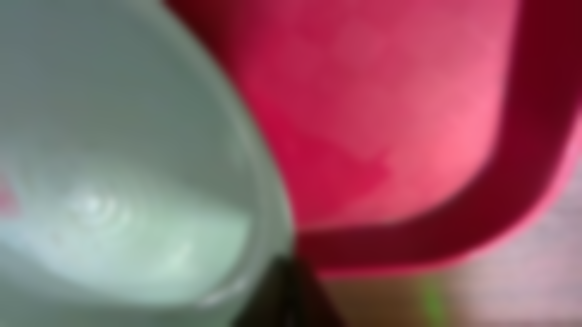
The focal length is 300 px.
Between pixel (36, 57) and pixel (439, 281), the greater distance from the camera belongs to pixel (439, 281).
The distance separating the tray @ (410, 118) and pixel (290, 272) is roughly 6.2cm.
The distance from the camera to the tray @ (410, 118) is 9.5cm.
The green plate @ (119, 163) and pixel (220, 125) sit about 4.3cm from each other.
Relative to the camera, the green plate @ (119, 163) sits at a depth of 10.6cm.
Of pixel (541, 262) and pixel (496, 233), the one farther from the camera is pixel (541, 262).
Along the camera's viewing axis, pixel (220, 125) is 9.5cm out.
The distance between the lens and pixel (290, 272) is 8.9cm.
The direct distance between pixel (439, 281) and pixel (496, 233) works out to 5.7cm.
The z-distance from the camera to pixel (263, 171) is 10.1cm.
